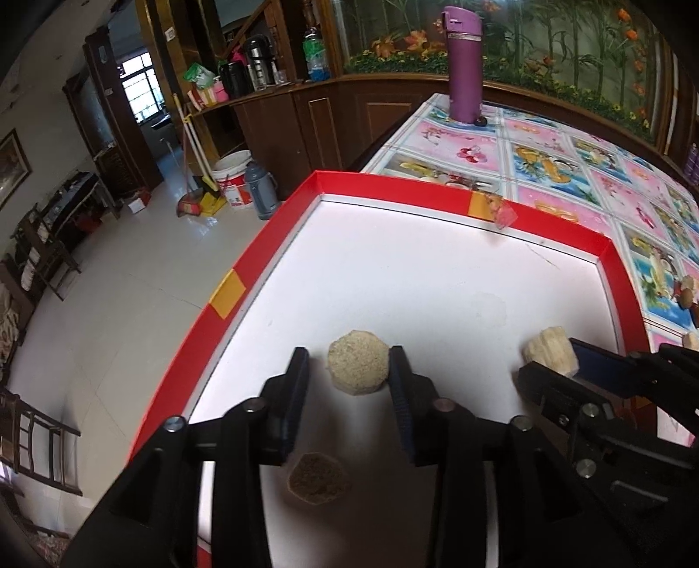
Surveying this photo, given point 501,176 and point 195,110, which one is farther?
point 195,110

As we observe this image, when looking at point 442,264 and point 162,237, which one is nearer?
point 442,264

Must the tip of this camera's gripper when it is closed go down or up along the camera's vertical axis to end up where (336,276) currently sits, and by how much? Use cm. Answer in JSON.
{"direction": "up", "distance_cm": 4.2}

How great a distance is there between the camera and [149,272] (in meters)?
1.446

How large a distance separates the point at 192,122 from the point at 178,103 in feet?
0.604

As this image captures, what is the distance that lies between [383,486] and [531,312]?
130 mm

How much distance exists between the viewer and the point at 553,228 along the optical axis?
0.521ft

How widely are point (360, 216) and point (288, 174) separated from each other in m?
1.445

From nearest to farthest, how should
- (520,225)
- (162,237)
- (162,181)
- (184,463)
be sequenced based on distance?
1. (184,463)
2. (520,225)
3. (162,237)
4. (162,181)

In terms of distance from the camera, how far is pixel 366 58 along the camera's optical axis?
0.957m

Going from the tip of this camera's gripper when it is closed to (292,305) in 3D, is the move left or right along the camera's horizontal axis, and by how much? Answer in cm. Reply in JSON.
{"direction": "left", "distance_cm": 3.2}

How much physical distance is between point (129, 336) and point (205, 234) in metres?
0.825

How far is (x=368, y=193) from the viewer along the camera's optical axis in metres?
0.204

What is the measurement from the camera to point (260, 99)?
1.097 m

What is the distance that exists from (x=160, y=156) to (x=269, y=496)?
4.337 meters

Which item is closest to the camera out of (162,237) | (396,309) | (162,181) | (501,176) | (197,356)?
(197,356)

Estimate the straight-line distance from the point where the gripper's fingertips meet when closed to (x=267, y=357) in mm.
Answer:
43

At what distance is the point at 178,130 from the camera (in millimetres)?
1438

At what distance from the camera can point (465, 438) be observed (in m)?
0.061

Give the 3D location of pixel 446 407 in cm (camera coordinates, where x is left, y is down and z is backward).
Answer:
(-3.2, 3.8, -7.5)

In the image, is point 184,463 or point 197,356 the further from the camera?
point 197,356

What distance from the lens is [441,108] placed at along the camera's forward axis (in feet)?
1.350

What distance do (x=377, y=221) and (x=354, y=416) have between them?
5.47 inches

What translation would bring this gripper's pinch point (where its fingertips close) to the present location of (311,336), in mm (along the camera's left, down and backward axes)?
(19, -9, -13)

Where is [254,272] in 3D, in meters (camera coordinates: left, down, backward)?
(0.057, -0.010, -0.160)

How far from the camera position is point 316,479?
9.2 cm

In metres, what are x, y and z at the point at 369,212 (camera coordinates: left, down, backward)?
(-0.018, -0.059, -0.205)
